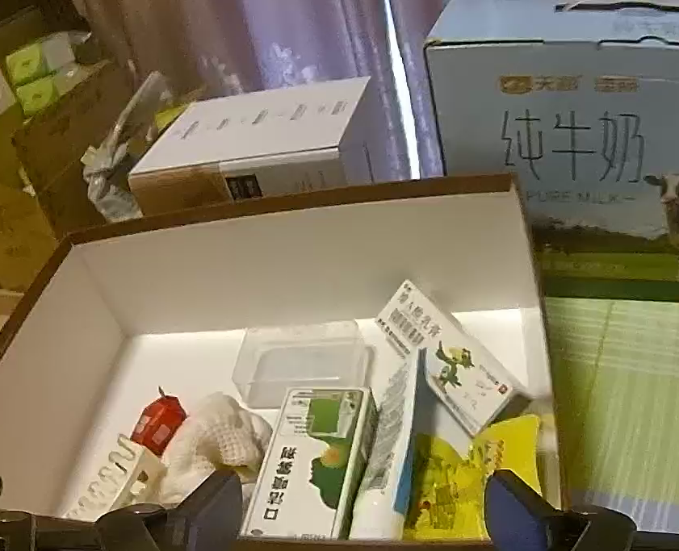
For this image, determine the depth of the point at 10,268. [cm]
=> about 114.3cm
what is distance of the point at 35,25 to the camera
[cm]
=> about 155.4cm
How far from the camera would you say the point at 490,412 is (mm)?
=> about 332mm
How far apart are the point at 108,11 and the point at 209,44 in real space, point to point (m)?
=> about 0.384m
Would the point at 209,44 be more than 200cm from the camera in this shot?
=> no
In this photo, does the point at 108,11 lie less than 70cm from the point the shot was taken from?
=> no
